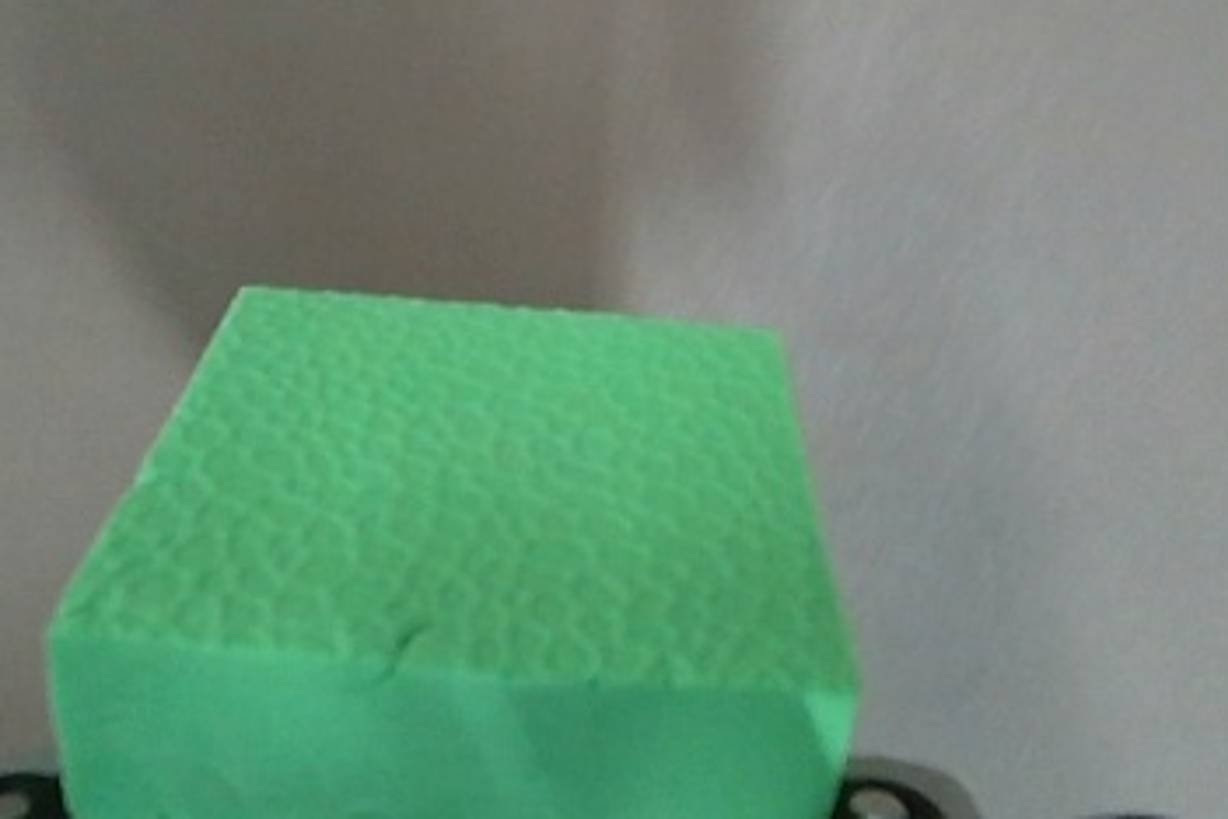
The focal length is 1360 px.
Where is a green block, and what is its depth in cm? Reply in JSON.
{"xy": [453, 656], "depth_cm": 9.8}
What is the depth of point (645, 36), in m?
0.190
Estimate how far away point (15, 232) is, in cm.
20.2
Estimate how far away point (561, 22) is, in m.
0.190
